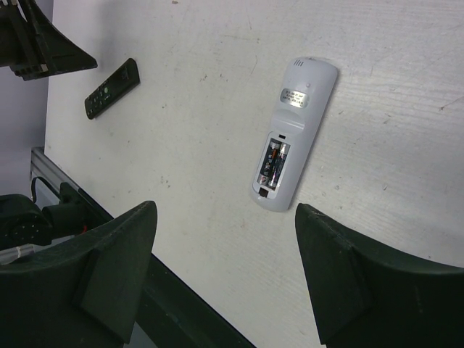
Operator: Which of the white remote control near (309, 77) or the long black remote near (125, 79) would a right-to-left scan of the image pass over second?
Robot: the long black remote
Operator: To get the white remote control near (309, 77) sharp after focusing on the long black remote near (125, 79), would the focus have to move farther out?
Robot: no
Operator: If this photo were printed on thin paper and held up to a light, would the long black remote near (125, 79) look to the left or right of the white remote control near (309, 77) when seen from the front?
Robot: left
